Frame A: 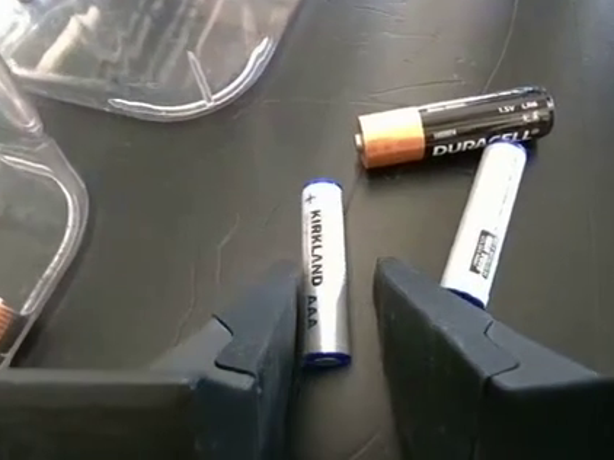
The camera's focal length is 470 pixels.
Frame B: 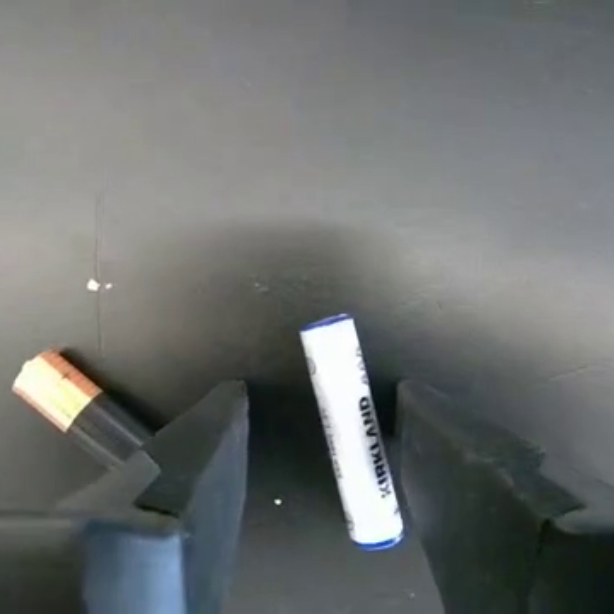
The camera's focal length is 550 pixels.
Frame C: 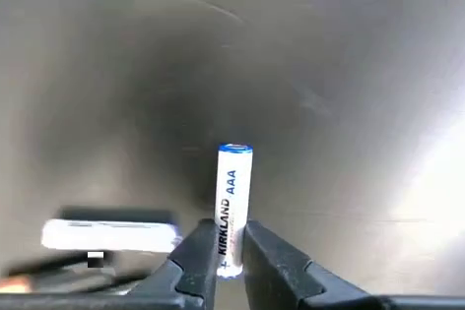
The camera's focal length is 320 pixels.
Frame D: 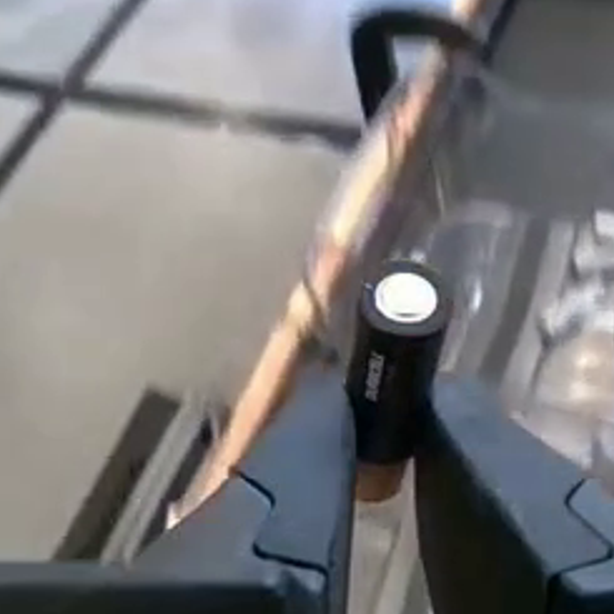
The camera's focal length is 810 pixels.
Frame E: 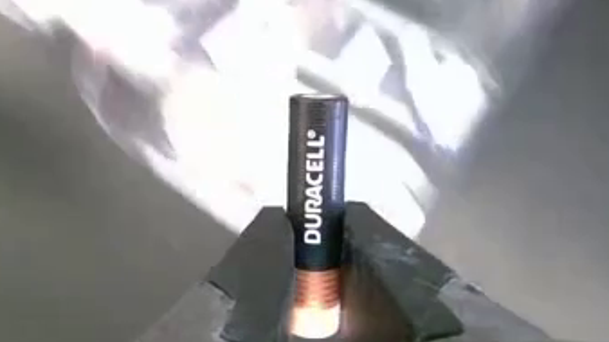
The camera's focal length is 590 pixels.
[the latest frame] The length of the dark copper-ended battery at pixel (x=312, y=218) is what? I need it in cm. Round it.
4 centimetres
